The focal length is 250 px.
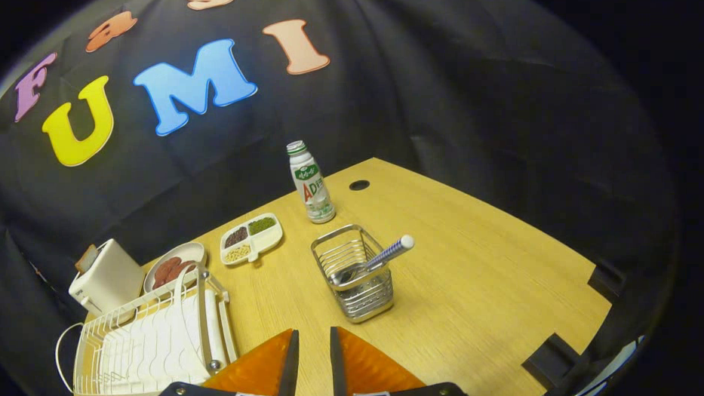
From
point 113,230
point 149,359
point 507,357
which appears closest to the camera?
point 507,357

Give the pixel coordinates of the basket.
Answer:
(355, 274)

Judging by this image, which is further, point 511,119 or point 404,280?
point 511,119

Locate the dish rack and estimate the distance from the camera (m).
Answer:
(150, 346), 0.245 m

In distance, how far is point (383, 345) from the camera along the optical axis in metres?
0.226

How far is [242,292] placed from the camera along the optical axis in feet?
1.225

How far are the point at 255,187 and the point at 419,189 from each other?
534 millimetres

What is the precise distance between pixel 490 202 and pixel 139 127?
3.895ft

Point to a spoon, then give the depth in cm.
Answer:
[384, 256], 23.9 cm

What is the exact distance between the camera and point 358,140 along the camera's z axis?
37.03 inches

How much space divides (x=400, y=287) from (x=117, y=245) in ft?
2.196

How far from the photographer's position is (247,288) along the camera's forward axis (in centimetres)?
38.1

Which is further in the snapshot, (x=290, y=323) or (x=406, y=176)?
(x=406, y=176)

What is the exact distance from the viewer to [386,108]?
0.928m

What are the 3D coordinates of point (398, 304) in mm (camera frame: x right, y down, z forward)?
(62, 150, 280)

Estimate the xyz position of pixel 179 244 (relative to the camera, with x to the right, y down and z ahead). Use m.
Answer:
(-0.586, 0.162, 0.685)

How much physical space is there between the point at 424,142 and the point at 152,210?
1003 mm

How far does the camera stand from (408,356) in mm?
205

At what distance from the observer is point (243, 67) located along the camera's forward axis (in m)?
0.669

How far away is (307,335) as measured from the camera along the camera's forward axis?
263mm
